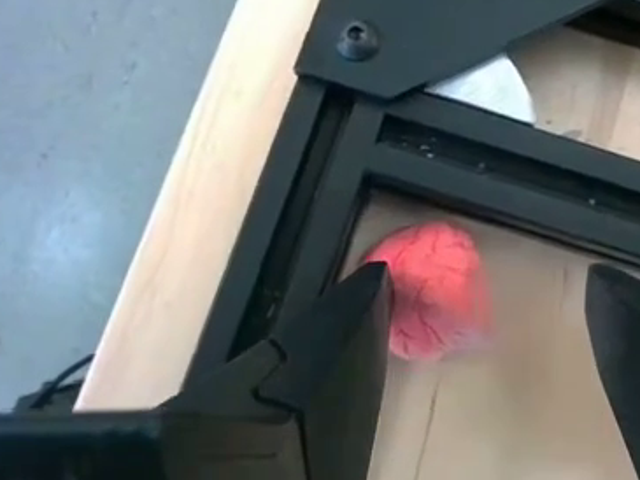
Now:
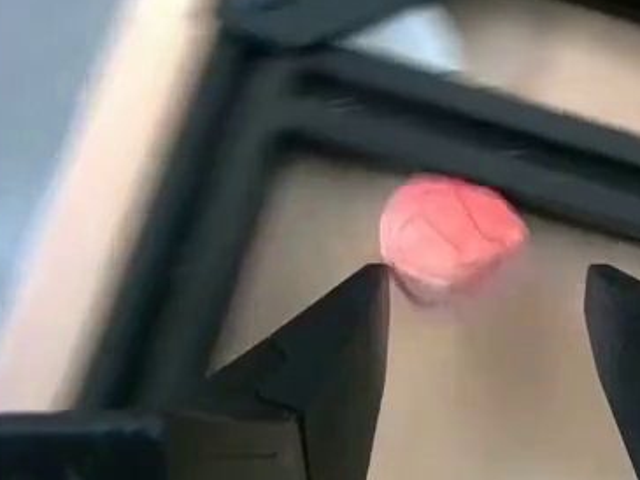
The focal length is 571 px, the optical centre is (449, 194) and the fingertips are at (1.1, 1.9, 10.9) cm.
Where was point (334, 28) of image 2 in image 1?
[419, 81]
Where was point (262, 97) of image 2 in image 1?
[348, 143]
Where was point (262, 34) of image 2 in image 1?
[350, 84]
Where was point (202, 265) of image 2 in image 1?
[292, 302]
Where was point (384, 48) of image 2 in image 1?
[465, 97]
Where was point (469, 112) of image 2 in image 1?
[542, 157]
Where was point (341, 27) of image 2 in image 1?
[426, 79]
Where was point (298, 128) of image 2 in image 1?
[381, 174]
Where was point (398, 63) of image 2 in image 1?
[478, 111]
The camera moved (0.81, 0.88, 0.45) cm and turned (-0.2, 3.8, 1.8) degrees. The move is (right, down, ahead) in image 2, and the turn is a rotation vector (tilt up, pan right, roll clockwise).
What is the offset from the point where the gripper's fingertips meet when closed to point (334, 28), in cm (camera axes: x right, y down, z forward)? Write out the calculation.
Same point in image 1: (419, 81)
Lens distortion: small
With the camera's turn undone = (419, 81) rotated by (0.2, -3.8, -1.8) degrees = (377, 80)
Parallax in y = 80 - 28 = 52 px
Pixels from centre = 80 - 194 = -114 px
Depth = (focal length · move down - pixels from centre · move ahead) / parallax = (571 · 0.88 - (-114) · 0.45) / 52 = (502.48 - (-51.3)) / 52 = 553.78 / 52 = 10.6 cm
Right of the camera = (x - centre x) · depth / focal length = (334 - 449) · 10.6 / 571 = -2.1 cm
Down from the camera = (y - centre y) · depth / focal length = (28 - 194) · 10.6 / 571 = -3.1 cm
From the fingertips = (right, down, depth) - fingertips = (-2.1, -3.1, 10.6) - (1.1, 1.9, 10.9) = (-3.2, -5.0, -0.3) cm
Between the fingers? no
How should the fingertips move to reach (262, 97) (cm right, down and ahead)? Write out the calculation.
Same point in image 1: (348, 143)
Lens distortion: small
With the camera's turn undone = (348, 143) rotated by (0.2, -3.8, -1.8) degrees = (307, 144)
Parallax in y = 144 - 97 = 47 px
Pixels from centre = 144 - 194 = -50 px
Depth = (focal length · move down - pixels from centre · move ahead) / parallax = (571 · 0.88 - (-50) · 0.45) / 47 = (502.48 - (-22.5)) / 47 = 524.98 / 47 = 11.2 cm
Right of the camera = (x - centre x) · depth / focal length = (262 - 449) · 11.2 / 571 = -3.7 cm
Down from the camera = (y - centre y) · depth / focal length = (97 - 194) · 11.2 / 571 = -1.9 cm
From the fingertips = (right, down, depth) - fingertips = (-3.7, -1.9, 11.2) - (1.1, 1.9, 10.9) = (-4.8, -3.8, 0.3) cm
Between the fingers? no
